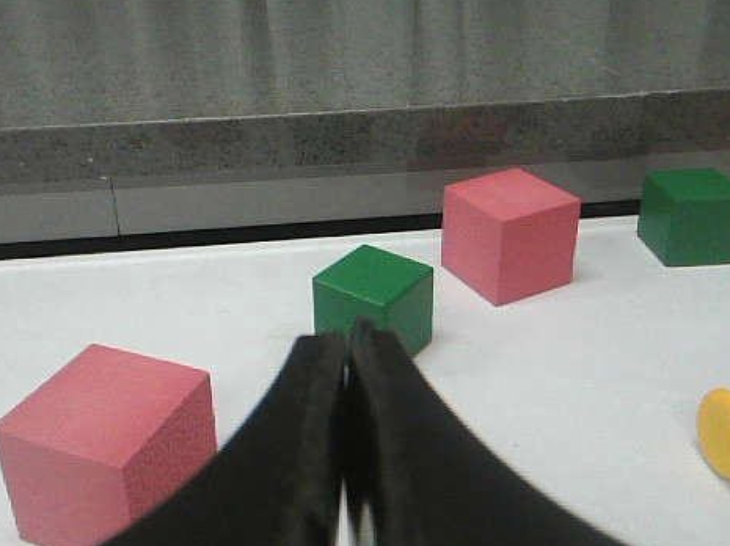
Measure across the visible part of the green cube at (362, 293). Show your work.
Actual size ≈ 6.7 cm
Edges: (313, 282), (433, 309)
Size in pixels = √((433 − 313)² + (309 − 282)²) = 123 px
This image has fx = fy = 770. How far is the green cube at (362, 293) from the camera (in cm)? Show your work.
Depth = focal length × actual size ÷ size in pixels = 770 × 6.7 ÷ 123 = 41.9 cm
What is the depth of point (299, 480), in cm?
7.3
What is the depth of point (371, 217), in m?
0.556
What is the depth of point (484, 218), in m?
0.457
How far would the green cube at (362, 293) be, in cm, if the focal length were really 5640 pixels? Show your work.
Depth = focal length × actual size ÷ size in pixels = 5640 × 6.7 ÷ 123 = 307.2 cm
